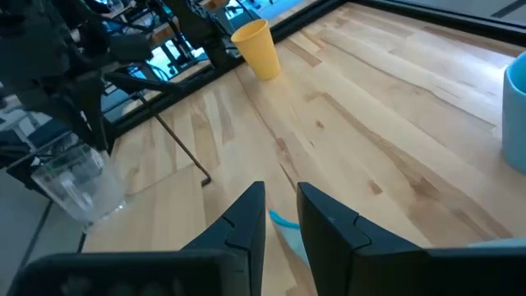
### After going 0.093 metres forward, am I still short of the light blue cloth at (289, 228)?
yes

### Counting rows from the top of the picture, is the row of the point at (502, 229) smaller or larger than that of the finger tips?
larger

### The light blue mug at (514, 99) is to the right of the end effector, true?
yes

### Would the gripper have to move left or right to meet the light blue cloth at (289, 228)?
right

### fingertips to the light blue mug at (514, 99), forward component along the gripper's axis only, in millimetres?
123

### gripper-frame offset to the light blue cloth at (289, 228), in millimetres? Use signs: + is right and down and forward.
21, 143, 163

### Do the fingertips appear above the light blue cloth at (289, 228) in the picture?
yes

